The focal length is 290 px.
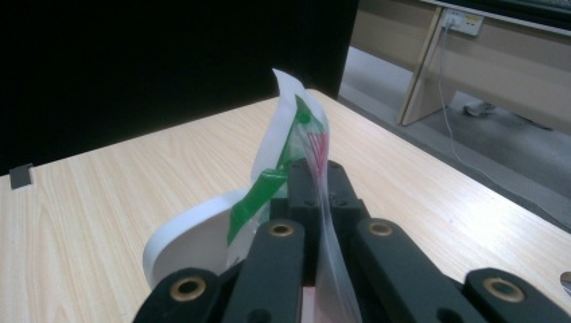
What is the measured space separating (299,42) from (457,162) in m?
1.164

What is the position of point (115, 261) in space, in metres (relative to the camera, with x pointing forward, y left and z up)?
(0.308, 0.180, -0.106)

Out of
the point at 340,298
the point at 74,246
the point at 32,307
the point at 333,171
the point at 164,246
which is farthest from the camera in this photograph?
the point at 74,246

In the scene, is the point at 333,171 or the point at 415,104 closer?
the point at 333,171

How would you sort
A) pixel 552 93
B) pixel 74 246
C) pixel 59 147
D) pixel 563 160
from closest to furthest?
pixel 74 246
pixel 59 147
pixel 552 93
pixel 563 160

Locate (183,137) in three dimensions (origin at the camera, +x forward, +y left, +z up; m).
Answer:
(0.487, 0.168, 0.039)

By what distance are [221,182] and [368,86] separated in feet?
6.936

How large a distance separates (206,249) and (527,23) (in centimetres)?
152.8

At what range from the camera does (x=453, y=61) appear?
1.513 metres

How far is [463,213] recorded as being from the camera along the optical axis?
1.319 ft

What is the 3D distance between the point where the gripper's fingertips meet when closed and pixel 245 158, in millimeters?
353

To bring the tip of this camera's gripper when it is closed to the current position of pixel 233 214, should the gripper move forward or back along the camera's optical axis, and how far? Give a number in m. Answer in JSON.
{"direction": "forward", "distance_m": 0.025}

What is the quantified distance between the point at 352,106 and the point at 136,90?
1.557 m

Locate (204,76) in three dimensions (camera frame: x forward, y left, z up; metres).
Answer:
(0.799, 0.221, 0.234)

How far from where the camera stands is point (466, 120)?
1984mm

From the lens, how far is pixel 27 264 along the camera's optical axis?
29.8 centimetres

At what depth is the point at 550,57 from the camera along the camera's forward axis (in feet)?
4.026

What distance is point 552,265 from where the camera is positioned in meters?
0.345

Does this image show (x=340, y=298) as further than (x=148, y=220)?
No

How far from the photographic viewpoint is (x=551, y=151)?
175.7cm

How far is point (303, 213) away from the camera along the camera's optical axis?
7.9 cm

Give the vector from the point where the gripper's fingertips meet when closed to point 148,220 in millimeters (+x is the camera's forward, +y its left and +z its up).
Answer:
(240, 173, -64)

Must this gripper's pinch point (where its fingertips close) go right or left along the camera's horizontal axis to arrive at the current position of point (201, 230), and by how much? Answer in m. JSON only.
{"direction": "left", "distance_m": 0.049}

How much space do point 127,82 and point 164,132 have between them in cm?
27.4

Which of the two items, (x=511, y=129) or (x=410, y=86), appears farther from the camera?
(x=511, y=129)

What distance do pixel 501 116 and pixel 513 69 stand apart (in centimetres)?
87.9

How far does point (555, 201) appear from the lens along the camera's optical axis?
1424 millimetres
